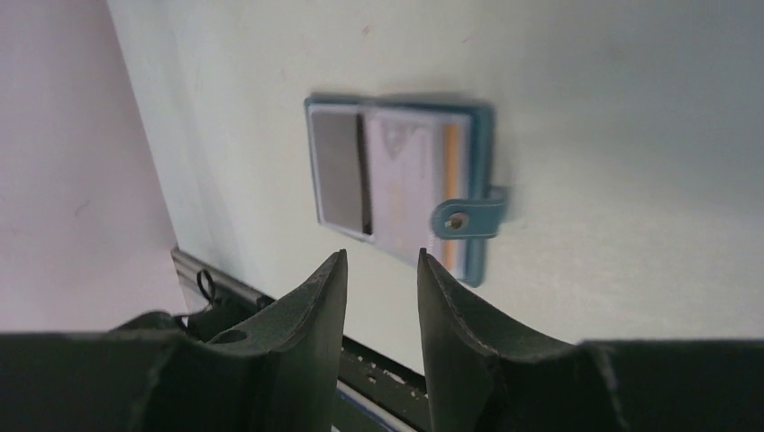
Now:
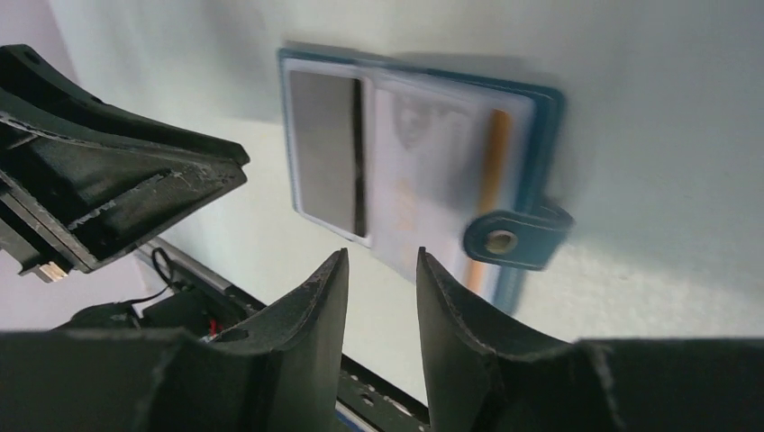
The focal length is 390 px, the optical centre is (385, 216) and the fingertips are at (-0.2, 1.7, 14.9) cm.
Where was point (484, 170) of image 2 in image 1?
[444, 168]
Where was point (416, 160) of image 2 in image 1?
[400, 167]
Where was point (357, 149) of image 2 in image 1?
[361, 166]
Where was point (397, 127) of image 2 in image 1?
[385, 144]
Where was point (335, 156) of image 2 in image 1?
[347, 175]
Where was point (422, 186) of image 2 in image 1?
[405, 185]
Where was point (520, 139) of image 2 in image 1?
[464, 144]
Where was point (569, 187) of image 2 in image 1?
[508, 174]
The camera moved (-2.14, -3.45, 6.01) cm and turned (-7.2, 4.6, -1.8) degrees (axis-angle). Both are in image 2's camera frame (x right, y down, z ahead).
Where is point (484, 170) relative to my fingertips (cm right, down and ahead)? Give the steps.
In image 1: (444, 168)
Lens distortion: small
Without the rotation = (444, 168) rotated by (7.2, -4.6, 1.8) degrees = (416, 119)
Shift in x = 416 - 484 = -68 px
Pixels from centre = 416 - 385 = 31 px
Depth = (focal length × move right - pixels from centre × move ahead) / shift = (390 × (-2.14) - 31 × 6.01) / (-68) = (-834.6 - 186.31) / (-68) = -1020.91 / (-68) = 15.0 cm
Right of the camera = (x - centre x) × depth / focal length = (484 - 385) × 15.0 / 390 = 3.8 cm
Down from the camera = (y - centre y) × depth / focal length = (170 - 216) × 15.0 / 390 = -1.8 cm
Offset = (right, down, depth) - fingertips = (3.8, -1.8, 15.0) - (-0.2, 1.7, 14.9) = (4.0, -3.5, 0.1) cm
Between the fingers? no
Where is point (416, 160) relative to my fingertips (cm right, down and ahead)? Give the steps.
In image 1: (400, 167)
Lens distortion: small
Without the rotation = (400, 167) rotated by (7.2, -4.6, 1.8) degrees = (371, 116)
Shift in x = 371 - 416 = -45 px
Pixels from centre = 371 - 385 = -14 px
Depth = (focal length × move right - pixels from centre × move ahead) / shift = (390 × (-2.14) - (-14) × 6.01) / (-45) = (-834.6 - (-84.14)) / (-45) = -750.46 / (-45) = 16.7 cm
Right of the camera = (x - centre x) × depth / focal length = (416 - 385) × 16.7 / 390 = 1.3 cm
Down from the camera = (y - centre y) × depth / focal length = (160 - 216) × 16.7 / 390 = -2.4 cm
Offset = (right, down, depth) - fingertips = (1.3, -2.4, 16.7) - (-0.2, 1.7, 14.9) = (1.5, -4.1, 1.8) cm
Between the fingers? no
